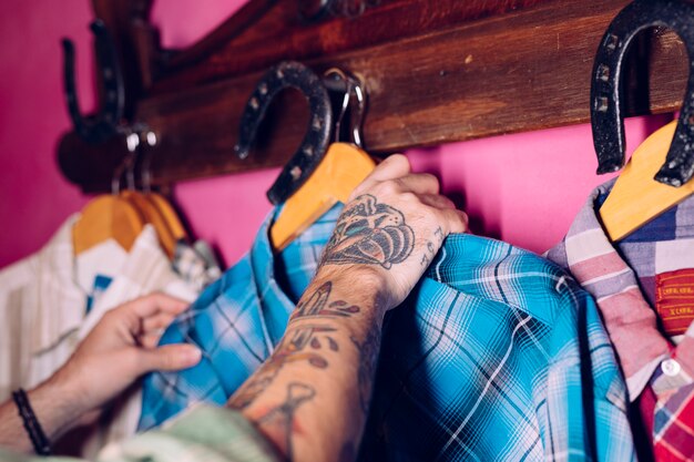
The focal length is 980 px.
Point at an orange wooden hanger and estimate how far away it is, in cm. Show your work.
Location: (327, 175)
Edge pixels: (278, 250), (363, 91)
Apparent size = √((363 - 278)² + (250 - 91)²) = 180 px
Real size ≈ 17.0 cm
Distance from the camera = focal length × real size / apparent size = 980 × 17.0 / 180 = 92.6 cm
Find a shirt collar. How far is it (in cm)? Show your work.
Location: (613, 293)
Edge pixels: (580, 211), (649, 379)
Apparent size = √((649 - 580)² + (379 - 211)²) = 182 px
Real size ≈ 14.3 cm
Distance from the camera = focal length × real size / apparent size = 980 × 14.3 / 182 = 77.0 cm
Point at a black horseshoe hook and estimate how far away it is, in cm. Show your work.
Location: (312, 135)
Edge pixels: (284, 201), (291, 61)
Apparent size = √((291 - 284)² + (201 - 61)²) = 140 px
Real size ≈ 13.3 cm
Distance from the camera = focal length × real size / apparent size = 980 × 13.3 / 140 = 93.1 cm
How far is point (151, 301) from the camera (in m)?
1.023
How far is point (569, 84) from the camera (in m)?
0.822
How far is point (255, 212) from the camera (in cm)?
116.1
